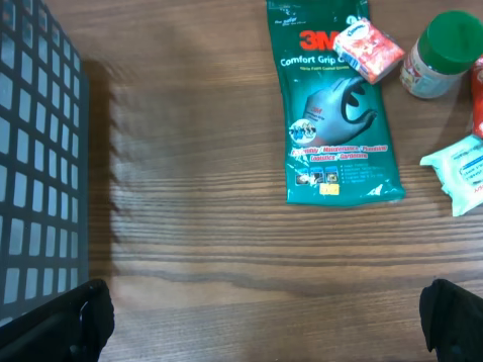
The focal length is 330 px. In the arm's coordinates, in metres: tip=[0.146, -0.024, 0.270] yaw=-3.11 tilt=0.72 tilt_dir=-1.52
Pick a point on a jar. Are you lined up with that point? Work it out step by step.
Jar: pixel (451, 43)
Spot straight below the gripper: (274, 277)
Gap right in the image ≈ 0.188 m
Gap up in the image ≈ 0.240 m
Image right, in the arm's axes = (cos(yaw), sin(yaw)) = (cos(-3.11), sin(-3.11)) = (-1.000, -0.032)
Image up, in the arm's axes = (-sin(yaw), cos(yaw)) = (0.032, -1.000)
Move = gap right × image right + gap up × image up = 0.188 × (-1.000, -0.032) + 0.240 × (0.032, -1.000) = (-0.180, -0.246) m
New position = tip + move = (0.146, -0.024) + (-0.180, -0.246) = (-0.034, -0.270) m
Distance to move = √((-0.180)² + (-0.246)²) = 0.305 m
Lined up (within 0.02 m)? 0.305 ≥ 0.02, so no
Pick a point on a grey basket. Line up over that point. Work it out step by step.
Grey basket: pixel (18, 83)
Spot straight below the gripper: (274, 277)
Gap right in the image ≈ -0.208 m
Gap up in the image ≈ 0.152 m
Image right, in the arm's axes = (cos(yaw), sin(yaw)) = (cos(-3.11), sin(-3.11)) = (-1.000, -0.032)
Image up, in the arm's axes = (-sin(yaw), cos(yaw)) = (0.032, -1.000)
Move = gap right × image right + gap up × image up = -0.208 × (-1.000, -0.032) + 0.152 × (0.032, -1.000) = (0.213, -0.145) m
New position = tip + move = (0.146, -0.024) + (0.213, -0.145) = (0.359, -0.169) m
Distance to move = √(0.213² + (-0.145)²) = 0.258 m
Lined up before moving (within 0.02 m)? 0.258 ≥ 0.02, so no
